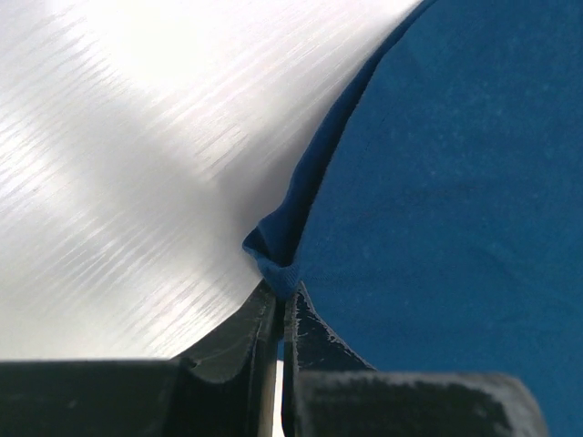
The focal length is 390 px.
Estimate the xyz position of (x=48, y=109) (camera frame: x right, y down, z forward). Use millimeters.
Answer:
(-90, -40, 146)

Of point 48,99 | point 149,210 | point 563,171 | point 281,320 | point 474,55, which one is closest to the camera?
point 281,320

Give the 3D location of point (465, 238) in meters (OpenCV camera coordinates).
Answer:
(0.096, 0.011, 0.215)

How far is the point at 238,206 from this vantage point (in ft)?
0.584

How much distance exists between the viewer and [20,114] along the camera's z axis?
0.144m

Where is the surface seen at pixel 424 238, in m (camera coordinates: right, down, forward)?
(0.070, 0.010, 0.207)

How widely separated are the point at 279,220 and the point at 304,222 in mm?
15

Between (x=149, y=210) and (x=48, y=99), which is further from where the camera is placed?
(x=149, y=210)

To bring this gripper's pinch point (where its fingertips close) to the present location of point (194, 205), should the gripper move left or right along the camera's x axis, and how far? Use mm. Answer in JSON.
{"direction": "left", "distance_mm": 37}

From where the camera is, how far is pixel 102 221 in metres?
0.161

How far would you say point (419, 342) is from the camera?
217 millimetres

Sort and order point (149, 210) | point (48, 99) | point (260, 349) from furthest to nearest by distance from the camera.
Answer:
1. point (149, 210)
2. point (48, 99)
3. point (260, 349)

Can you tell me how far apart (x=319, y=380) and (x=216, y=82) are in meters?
0.150

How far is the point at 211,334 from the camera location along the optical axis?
92 millimetres

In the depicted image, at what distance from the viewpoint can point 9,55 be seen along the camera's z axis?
0.454 feet

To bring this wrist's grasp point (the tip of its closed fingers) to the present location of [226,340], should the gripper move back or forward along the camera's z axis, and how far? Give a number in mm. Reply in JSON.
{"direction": "back", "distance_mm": 60}

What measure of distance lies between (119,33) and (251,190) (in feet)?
0.259

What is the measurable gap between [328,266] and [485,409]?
162 mm

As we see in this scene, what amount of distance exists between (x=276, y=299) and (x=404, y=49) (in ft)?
0.440

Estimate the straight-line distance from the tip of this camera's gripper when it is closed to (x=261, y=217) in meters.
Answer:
0.045

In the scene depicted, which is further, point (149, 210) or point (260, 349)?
point (149, 210)

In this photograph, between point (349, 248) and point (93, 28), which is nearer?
point (93, 28)

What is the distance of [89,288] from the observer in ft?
0.545

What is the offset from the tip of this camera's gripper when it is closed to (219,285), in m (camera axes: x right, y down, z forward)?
(-0.029, 0.007, 0.036)

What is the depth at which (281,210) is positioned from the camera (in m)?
0.184

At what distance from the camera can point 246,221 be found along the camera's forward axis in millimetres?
181

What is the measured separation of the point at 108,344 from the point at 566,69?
0.883 ft
